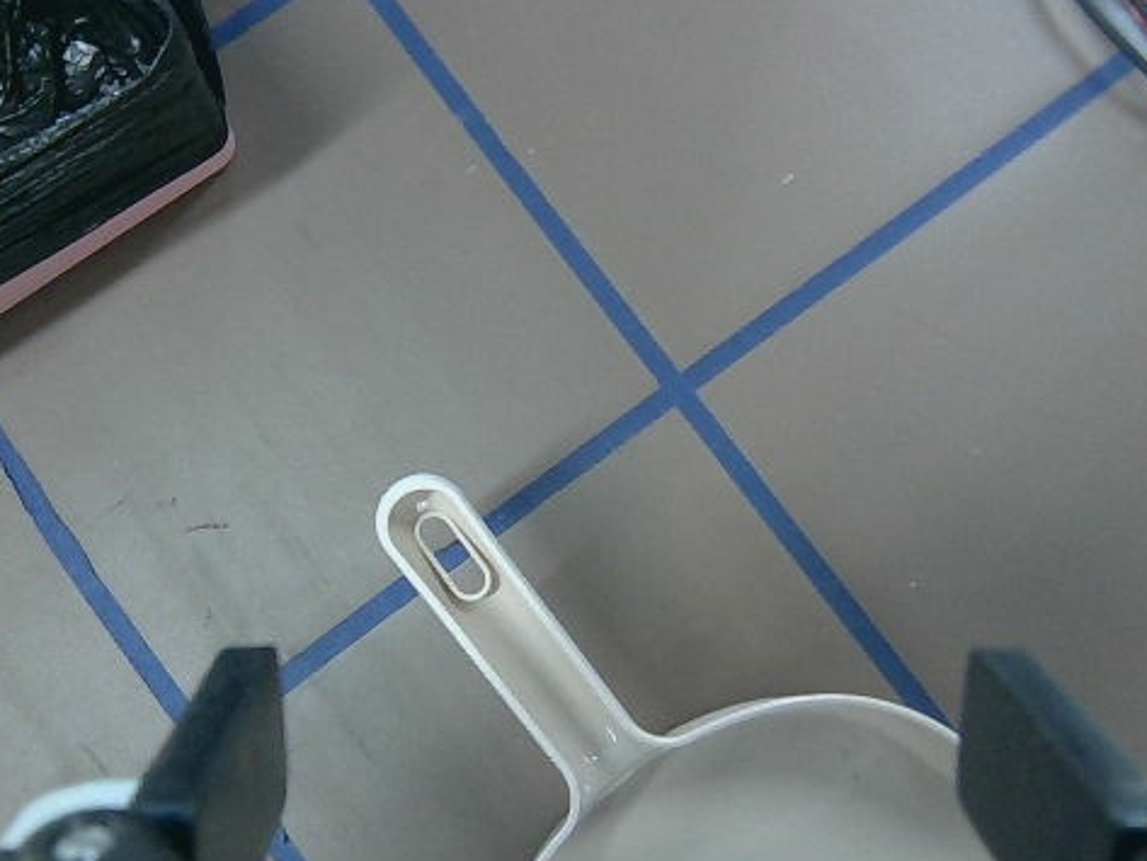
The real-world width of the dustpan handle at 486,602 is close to 3.6 centimetres.
